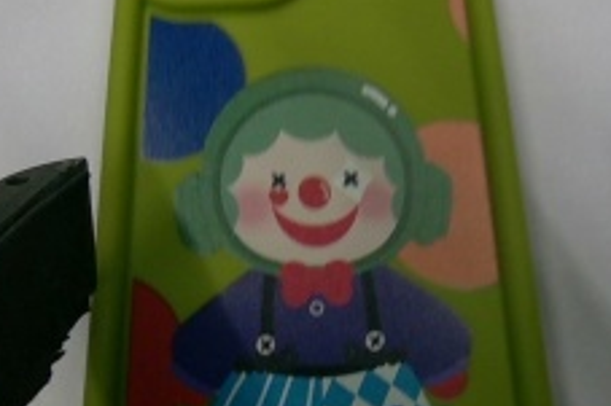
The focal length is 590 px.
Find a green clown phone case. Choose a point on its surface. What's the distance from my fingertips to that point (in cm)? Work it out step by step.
Where the fingertips would meet: at (360, 168), depth ≈ 11.2 cm
Green clown phone case: at (316, 323), depth ≈ 9.9 cm
Ahead = object depth - fingertip depth = 9.9 - 11.2 = -1.3 cm
Right of the fingertips ≈ -0.9 cm
Down from the fingertips ≈ 2.6 cm
Straight-line distance = √(ahead² + right² + down²) = √((-1.3)² + (-0.9)² + 2.6²) = 3.0 cm
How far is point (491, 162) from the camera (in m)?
0.106
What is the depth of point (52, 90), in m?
0.126
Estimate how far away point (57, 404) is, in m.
0.106
